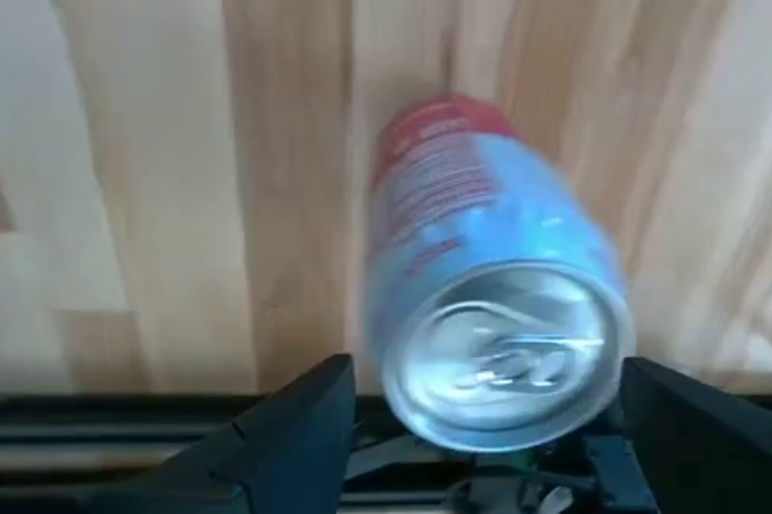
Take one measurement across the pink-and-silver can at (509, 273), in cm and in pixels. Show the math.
Actual span: about 6.2 cm
Edges: (366, 273), (622, 273)
Apparent span = 622 - 366 = 256 px
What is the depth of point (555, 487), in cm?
26.3
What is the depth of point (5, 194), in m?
0.203
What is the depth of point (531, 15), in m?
0.192
